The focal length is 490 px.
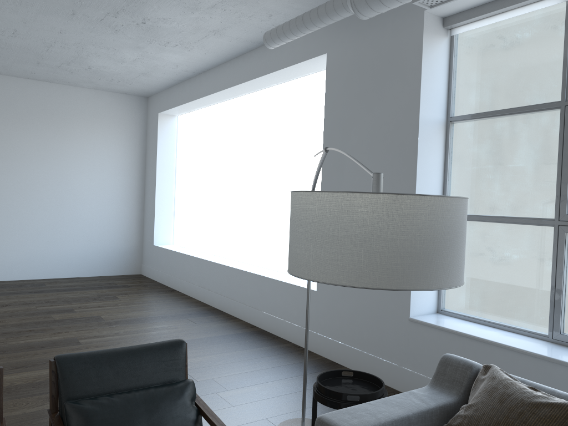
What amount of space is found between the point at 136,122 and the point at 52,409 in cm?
729

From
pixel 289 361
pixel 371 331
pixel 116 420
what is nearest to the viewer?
pixel 116 420

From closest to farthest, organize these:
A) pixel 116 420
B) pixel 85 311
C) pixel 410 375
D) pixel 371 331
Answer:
pixel 116 420 → pixel 410 375 → pixel 371 331 → pixel 85 311

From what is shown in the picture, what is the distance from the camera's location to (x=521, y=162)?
14.8 m

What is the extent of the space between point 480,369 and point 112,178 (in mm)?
7526

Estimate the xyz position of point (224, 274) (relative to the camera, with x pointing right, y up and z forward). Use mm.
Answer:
(-768, -789, 6335)

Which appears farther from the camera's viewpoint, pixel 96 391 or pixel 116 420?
pixel 96 391

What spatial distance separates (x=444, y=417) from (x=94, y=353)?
5.45 feet

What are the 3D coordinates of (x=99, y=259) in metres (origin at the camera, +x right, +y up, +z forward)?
(-3.22, -0.81, 8.60)

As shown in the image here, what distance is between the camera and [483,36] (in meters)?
15.1

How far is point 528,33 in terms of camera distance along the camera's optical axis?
588 inches

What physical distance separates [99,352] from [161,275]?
5924 mm

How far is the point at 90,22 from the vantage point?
16.8 feet

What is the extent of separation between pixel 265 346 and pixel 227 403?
4.59 feet

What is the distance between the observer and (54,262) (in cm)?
818

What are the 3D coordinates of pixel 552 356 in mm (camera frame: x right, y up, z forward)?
(1580, -846, 2892)

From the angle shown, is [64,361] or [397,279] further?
[64,361]

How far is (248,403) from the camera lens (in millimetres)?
3485

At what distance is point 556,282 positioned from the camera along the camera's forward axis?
319 centimetres

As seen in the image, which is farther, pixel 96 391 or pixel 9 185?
pixel 9 185

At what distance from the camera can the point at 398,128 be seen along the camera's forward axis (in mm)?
3921

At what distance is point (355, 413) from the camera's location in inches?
83.8

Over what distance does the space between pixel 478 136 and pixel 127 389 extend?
47.1 ft
